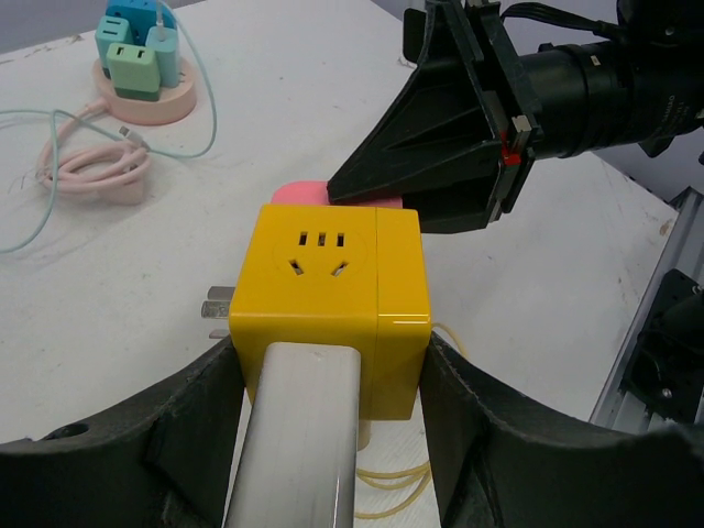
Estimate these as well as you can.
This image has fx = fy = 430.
Q: For this photo, is the spot at (639, 111) or the spot at (193, 508) closer to the camera? Use a full sentence.
A: Of the spot at (639, 111) and the spot at (193, 508), nearest the camera position is the spot at (193, 508).
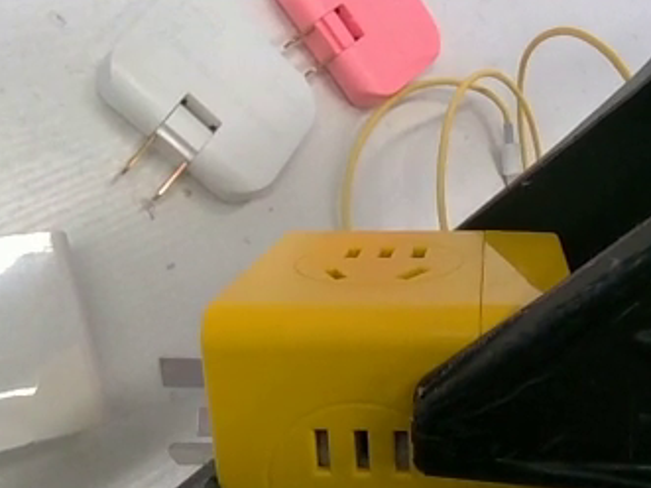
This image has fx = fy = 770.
Q: For this photo, is the spot at (244, 14) or the spot at (6, 290) closer to the camera? Use a full sentence.
A: Of the spot at (244, 14) and the spot at (6, 290), nearest the camera position is the spot at (6, 290).
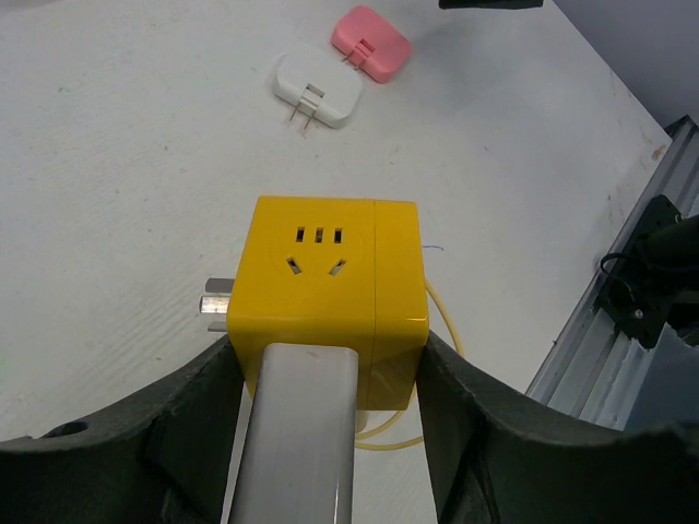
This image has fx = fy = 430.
Q: For this photo, is the spot at (404, 185) or the spot at (482, 134) closer to the camera? Use a full sentence.
A: Of the spot at (404, 185) and the spot at (482, 134), nearest the camera position is the spot at (404, 185).
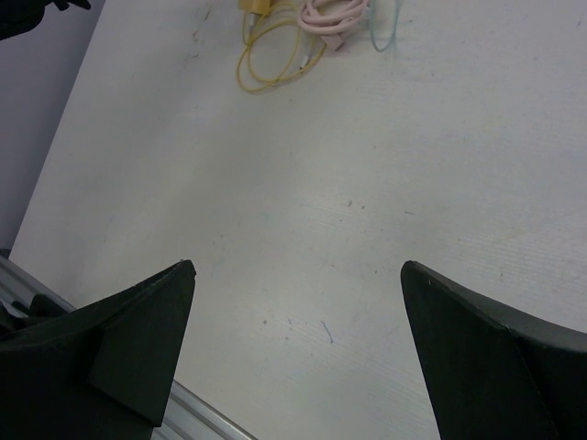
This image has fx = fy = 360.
Q: For this photo, is the spot at (547, 343) or the spot at (156, 72) closer to the camera? Use a full sentence.
A: Of the spot at (547, 343) and the spot at (156, 72), nearest the camera position is the spot at (547, 343).
